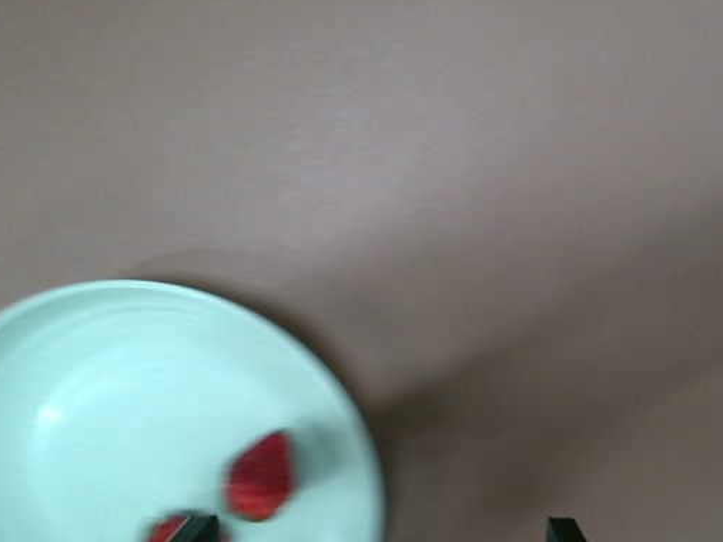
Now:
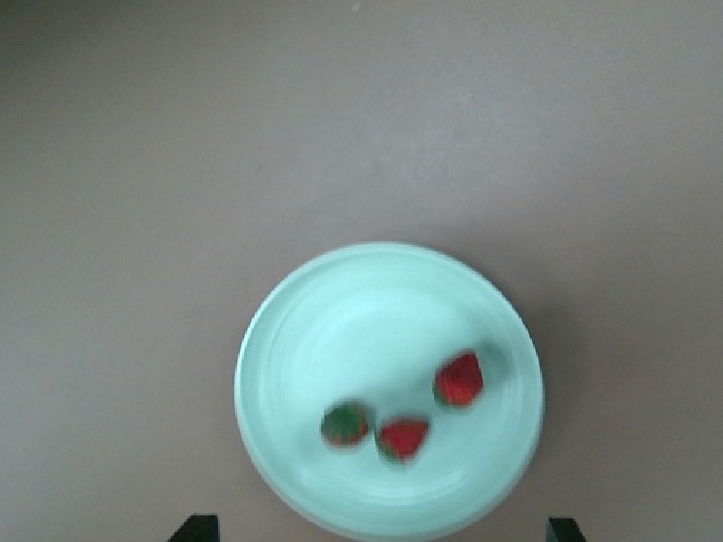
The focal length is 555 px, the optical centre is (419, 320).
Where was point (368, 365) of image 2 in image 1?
[135, 454]
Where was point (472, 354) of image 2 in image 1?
[284, 438]
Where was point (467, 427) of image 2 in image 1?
[281, 541]
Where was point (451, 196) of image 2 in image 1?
[247, 209]
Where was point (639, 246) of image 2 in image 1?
[520, 283]
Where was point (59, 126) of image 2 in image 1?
out of view
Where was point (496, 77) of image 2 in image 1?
[307, 36]
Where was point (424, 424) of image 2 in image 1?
[218, 538]
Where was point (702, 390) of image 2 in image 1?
[612, 483]
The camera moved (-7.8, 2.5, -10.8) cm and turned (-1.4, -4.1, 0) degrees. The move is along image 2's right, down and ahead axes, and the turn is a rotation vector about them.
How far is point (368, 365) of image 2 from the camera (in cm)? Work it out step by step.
Same point in image 1: (135, 454)
Lens distortion: small
Without the rotation = (135, 454) rotated by (1.4, 4.1, 0) degrees = (185, 436)
Disparity in x = 185 − 368 = -183 px
Pixels from centre = 185 − 419 = -234 px
Depth = (focal length × move right − pixels from centre × move ahead) / disparity = (555 × (-7.8) − (-234) × (-10.8)) / (-183) = (-4329 − 2527.2) / (-183) = -6856.2 / (-183) = 37.5 cm
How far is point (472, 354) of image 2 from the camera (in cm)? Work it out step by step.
Same point in image 1: (284, 438)
Lens distortion: small
Without the rotation = (284, 438) rotated by (1.4, 4.1, 0) degrees = (326, 422)
Disparity in x = 326 − 472 = -146 px
Pixels from centre = 326 − 419 = -93 px
Depth = (focal length × move right − pixels from centre × move ahead) / disparity = (555 × (-7.8) − (-93) × (-10.8)) / (-146) = (-4329 − 1004.4) / (-146) = -5333.4 / (-146) = 36.5 cm
